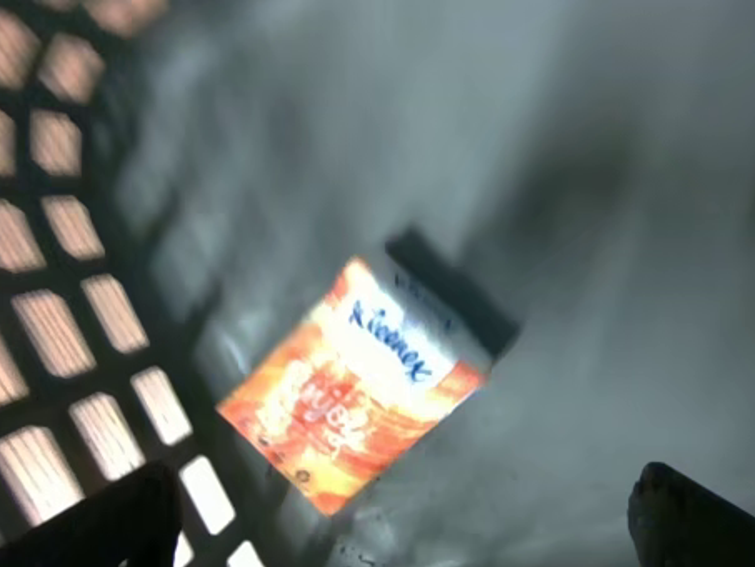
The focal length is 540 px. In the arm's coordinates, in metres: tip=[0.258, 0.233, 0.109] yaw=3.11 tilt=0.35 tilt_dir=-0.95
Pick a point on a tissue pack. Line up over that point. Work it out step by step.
Tissue pack: at (350, 401)
Spot straight below the gripper: (448, 377)
Gap right in the image ≈ -0.030 m
Gap up in the image ≈ -0.010 m
Image right, in the arm's axes = (cos(yaw), sin(yaw)) = (cos(3.11), sin(3.11)) = (-1.000, 0.032)
Image up, in the arm's axes = (-sin(yaw), cos(yaw)) = (-0.032, -1.000)
Move = gap right · image right + gap up · image up = -0.030 · (-1.000, 0.032) + (-0.010) · (-0.032, -1.000) = (0.030, 0.009) m
Goal = tip + move = (0.258, 0.233) + (0.030, 0.009) = (0.288, 0.242) m
Length of the move = √(0.030² + 0.009²) = 0.031 m
Lined up before the move (within 0.02 m)? 0.031 ≥ 0.02, so no
